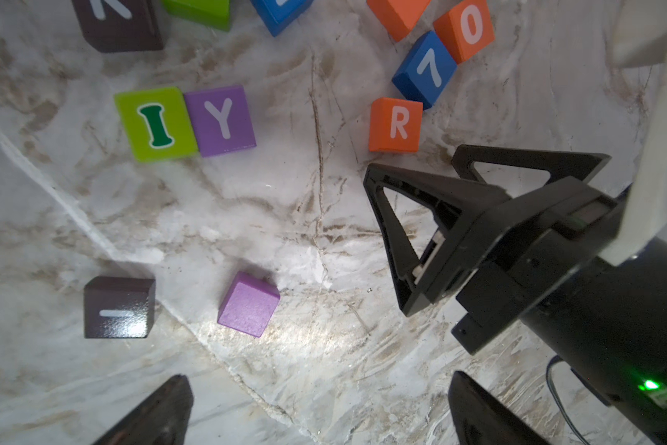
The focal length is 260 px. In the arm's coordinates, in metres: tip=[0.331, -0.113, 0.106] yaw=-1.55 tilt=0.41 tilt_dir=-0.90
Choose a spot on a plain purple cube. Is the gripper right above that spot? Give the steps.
Plain purple cube: at (249, 304)
Going straight down, the gripper lands at: (280, 294)
Gap right in the picture: about -0.019 m
Gap up in the picture: about -0.003 m
Picture right, in the arm's axes = (cos(yaw), sin(yaw)) = (cos(-1.55), sin(-1.55)) = (0.021, -1.000)
Picture up, in the arm's axes = (-sin(yaw), cos(yaw)) = (1.000, 0.021)
Move = gap right * picture right + gap up * picture up = -0.019 * (0.021, -1.000) + (-0.003) * (1.000, 0.021) = (-0.003, 0.019) m
New position = tip + move = (0.331, -0.113) + (-0.003, 0.019) = (0.328, -0.094) m
Length of the move = sqrt((-0.003)^2 + 0.019^2) = 0.019 m
Lined up (within 0.02 m)? 0.019 < 0.02, so yes
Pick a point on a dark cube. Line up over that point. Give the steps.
Dark cube: at (118, 307)
Going straight down, the gripper lands at: (280, 294)
Gap right in the picture: about -0.088 m
Gap up in the picture: about 0.006 m, after correcting for the viewing angle (in raw pixels, the point is below the landing spot)
Picture right, in the arm's axes = (cos(yaw), sin(yaw)) = (cos(-1.55), sin(-1.55)) = (0.021, -1.000)
Picture up, in the arm's axes = (-sin(yaw), cos(yaw)) = (1.000, 0.021)
Move = gap right * picture right + gap up * picture up = -0.088 * (0.021, -1.000) + 0.006 * (1.000, 0.021) = (0.004, 0.088) m
New position = tip + move = (0.331, -0.113) + (0.004, 0.088) = (0.335, -0.025) m
Length of the move = sqrt(0.004^2 + 0.088^2) = 0.088 m
Lined up to begin with (within 0.02 m)? 0.088 >= 0.02, so no
